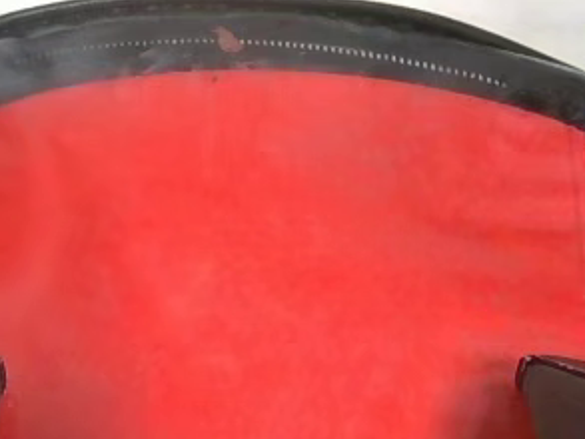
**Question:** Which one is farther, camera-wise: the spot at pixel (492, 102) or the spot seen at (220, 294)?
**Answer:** spot at pixel (492, 102)

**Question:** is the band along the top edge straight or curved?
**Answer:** it's curved

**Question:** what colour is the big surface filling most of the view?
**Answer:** bright red

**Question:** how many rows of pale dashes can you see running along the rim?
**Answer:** there's just one row of pale dashes.

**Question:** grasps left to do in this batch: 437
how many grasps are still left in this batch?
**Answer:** there are 437 grasps left to do.

